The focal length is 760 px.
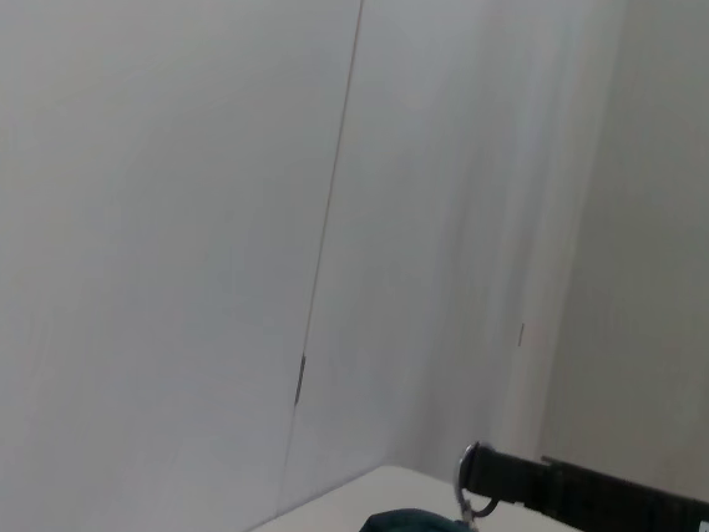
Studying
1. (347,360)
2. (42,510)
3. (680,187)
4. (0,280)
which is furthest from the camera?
(680,187)

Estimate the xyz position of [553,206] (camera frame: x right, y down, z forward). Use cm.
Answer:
(33.8, -10.2, 130.2)

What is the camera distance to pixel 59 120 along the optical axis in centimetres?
37.4

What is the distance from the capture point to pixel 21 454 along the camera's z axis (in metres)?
0.393

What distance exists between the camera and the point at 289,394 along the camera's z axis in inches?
24.61

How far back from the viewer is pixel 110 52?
0.396m

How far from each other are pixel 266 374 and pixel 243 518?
11.8 cm

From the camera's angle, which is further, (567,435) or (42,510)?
(567,435)

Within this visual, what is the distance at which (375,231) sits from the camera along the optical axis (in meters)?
0.710

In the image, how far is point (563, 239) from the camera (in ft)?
4.657

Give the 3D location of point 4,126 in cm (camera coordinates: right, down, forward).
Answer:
(-16.1, -6.4, 34.9)

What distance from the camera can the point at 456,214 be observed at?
2.934 ft

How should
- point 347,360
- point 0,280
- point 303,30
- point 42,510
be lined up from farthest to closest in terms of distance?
1. point 347,360
2. point 303,30
3. point 42,510
4. point 0,280

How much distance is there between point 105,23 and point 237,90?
0.382 ft

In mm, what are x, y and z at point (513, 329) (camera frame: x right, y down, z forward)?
(254, 101, 1218)

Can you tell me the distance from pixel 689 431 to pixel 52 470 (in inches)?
52.52

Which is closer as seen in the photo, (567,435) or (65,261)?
(65,261)

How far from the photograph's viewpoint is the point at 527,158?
1109mm

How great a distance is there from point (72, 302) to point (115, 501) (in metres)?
0.138

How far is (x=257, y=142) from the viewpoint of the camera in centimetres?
52.3

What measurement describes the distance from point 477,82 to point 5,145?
62.2cm

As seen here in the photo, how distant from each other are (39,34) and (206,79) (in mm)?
123

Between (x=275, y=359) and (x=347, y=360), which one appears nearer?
(x=275, y=359)
